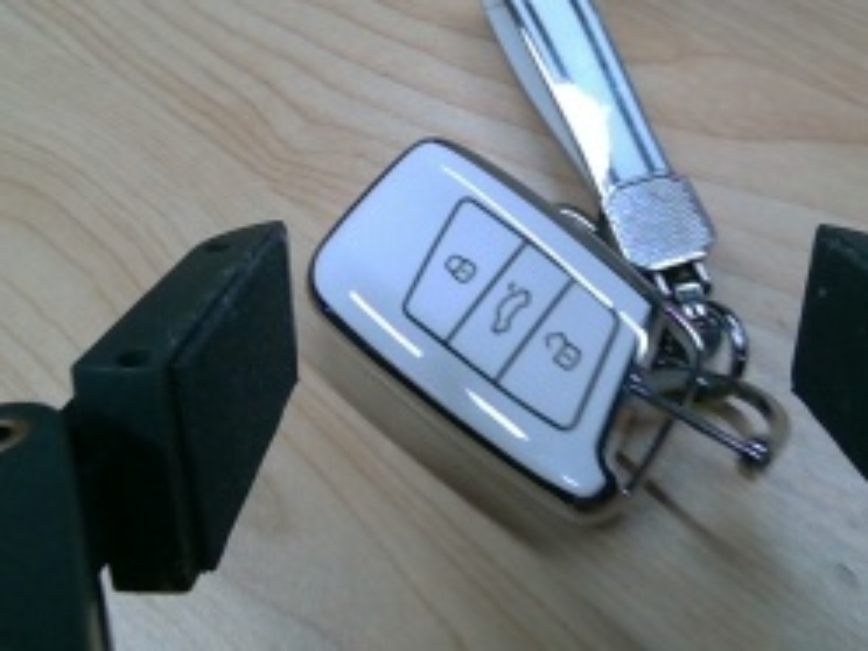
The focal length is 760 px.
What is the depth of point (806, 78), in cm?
16.4
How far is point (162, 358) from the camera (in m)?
0.066
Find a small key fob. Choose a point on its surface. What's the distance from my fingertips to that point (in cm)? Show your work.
Where the fingertips would meet: at (545, 292), depth ≈ 11.2 cm
Small key fob: at (488, 302), depth ≈ 12.0 cm
Ahead = object depth - fingertip depth = 12.0 - 11.2 = 0.8 cm
Right of the fingertips ≈ -0.8 cm
Down from the fingertips ≈ 0.2 cm
Straight-line distance = √(ahead² + right² + down²) = √(0.8² + (-0.8)² + 0.2²) = 1.1 cm
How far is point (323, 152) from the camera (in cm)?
16.6
